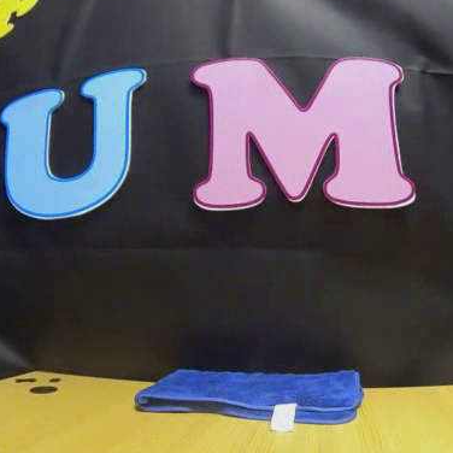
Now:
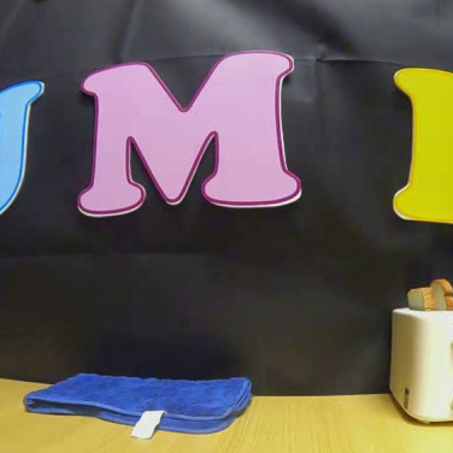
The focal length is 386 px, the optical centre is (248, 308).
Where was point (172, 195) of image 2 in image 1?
[295, 193]
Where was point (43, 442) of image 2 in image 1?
[180, 442]
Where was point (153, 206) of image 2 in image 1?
[273, 202]
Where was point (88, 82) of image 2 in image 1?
[199, 74]
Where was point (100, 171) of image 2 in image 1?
[217, 165]
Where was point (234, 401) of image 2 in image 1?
[357, 392]
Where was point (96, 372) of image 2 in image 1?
[196, 368]
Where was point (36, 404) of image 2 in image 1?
[150, 402]
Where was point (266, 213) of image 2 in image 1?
[381, 214]
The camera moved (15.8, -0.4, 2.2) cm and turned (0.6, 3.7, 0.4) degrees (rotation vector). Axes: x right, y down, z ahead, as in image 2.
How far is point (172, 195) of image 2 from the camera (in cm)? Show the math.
Same point in image 1: (295, 193)
Lens distortion: too large to triangulate
Depth by eye ≈ 60.4 cm
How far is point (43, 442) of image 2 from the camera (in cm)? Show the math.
Same point in image 1: (180, 442)
Lens distortion: too large to triangulate
Depth by eye ≈ 42.8 cm
